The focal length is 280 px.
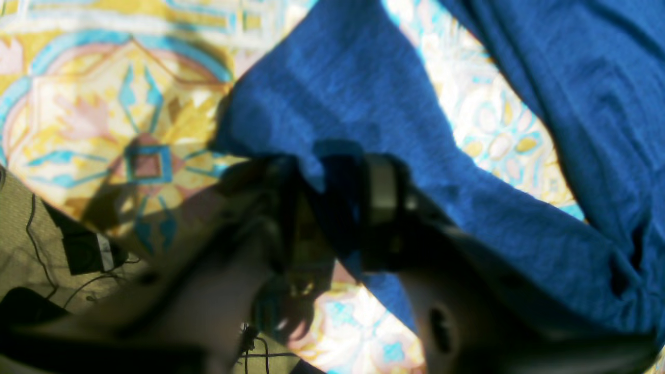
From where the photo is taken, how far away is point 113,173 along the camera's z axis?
9.3cm

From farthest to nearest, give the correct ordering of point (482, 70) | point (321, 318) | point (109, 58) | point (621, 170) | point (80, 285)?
point (80, 285) → point (621, 170) → point (482, 70) → point (321, 318) → point (109, 58)

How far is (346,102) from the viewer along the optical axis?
113 millimetres

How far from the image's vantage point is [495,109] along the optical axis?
16.1cm

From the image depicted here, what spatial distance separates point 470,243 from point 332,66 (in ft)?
0.265

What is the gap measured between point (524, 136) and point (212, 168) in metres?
0.178

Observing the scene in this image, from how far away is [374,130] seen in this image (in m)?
0.118

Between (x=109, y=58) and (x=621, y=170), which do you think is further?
(x=621, y=170)

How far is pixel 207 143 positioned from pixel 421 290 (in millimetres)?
89

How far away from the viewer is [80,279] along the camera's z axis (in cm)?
73.0

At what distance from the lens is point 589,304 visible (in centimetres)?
22.3

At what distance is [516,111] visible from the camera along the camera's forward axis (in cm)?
16.8

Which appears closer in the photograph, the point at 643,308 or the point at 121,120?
the point at 121,120

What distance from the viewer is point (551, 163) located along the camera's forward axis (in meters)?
0.188

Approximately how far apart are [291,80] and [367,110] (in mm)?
32

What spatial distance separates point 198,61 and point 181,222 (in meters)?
0.058

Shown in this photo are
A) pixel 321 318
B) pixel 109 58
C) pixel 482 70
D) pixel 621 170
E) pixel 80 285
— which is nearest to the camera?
pixel 109 58

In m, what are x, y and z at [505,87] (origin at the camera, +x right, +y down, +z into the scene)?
(0.099, -0.060, 0.164)

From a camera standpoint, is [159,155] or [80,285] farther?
[80,285]

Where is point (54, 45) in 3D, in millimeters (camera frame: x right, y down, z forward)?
(-86, -44, 84)

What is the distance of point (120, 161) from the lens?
3.69 inches

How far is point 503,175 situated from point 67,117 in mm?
204

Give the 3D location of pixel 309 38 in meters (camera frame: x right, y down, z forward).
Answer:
(-0.011, -0.059, 0.110)
